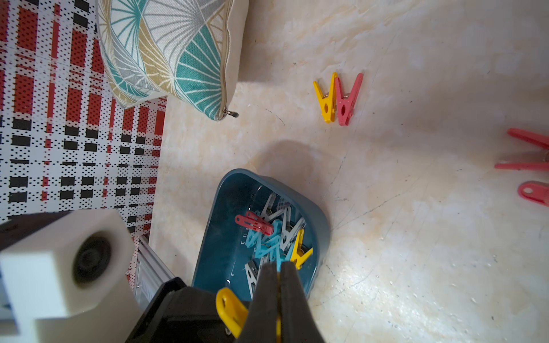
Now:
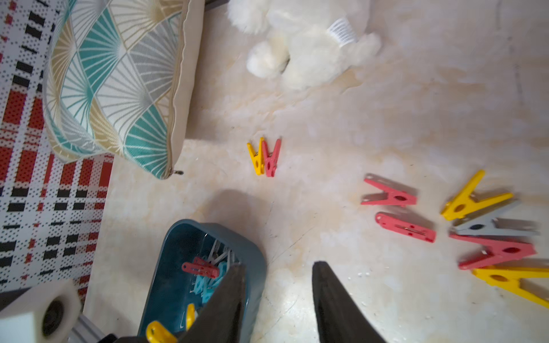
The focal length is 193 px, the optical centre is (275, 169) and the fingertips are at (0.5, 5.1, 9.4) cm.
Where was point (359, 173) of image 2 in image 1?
[497, 122]
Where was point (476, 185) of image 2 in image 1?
out of view
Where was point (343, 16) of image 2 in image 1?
out of view
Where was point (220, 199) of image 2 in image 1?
[276, 151]
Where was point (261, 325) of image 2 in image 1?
[319, 292]
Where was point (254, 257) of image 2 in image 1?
[318, 218]
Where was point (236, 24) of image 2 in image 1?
out of view
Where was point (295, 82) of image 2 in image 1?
out of view
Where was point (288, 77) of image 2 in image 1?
out of view
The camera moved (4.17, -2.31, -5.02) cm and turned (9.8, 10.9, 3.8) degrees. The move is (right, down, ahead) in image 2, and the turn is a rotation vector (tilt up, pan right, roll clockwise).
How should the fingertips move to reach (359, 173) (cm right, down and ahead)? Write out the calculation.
Match in image 1: (497, 122)
Lens distortion: small
With the camera's turn undone = (497, 122) rotated by (-9.8, -10.9, -3.8) degrees = (420, 150)
Parallax in x = 420 − 359 = 61 px
Pixels from centre = 420 − 275 = 145 px
Depth = (focal length × move right − pixels from centre × move ahead) / parallax = (193 × 4.17 − 145 × (-5.02)) / 61 = (804.81 − (-727.9)) / 61 = 1532.71 / 61 = 25.1 cm
Right of the camera = (x − centre x) × depth / focal length = (359 − 275) × 25.1 / 193 = 10.9 cm
Down from the camera = (y − centre y) × depth / focal length = (173 − 169) × 25.1 / 193 = 0.5 cm
From the fingertips = (right, down, depth) − fingertips = (10.9, 0.5, 25.1) − (0.5, 5.1, 9.4) = (10.4, -4.6, 15.7) cm
Between the fingers? no
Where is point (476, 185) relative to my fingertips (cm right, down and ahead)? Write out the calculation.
Match in image 1: out of view, so can't triangulate
Estimated depth ≈ 19.8 cm
Right of the camera ≈ 20.8 cm
Down from the camera ≈ 1.6 cm
From the fingertips = (right, down, depth) − fingertips = (20.8, 1.6, 19.8) − (0.5, 5.1, 9.4) = (20.3, -3.5, 10.4) cm
Between the fingers? no
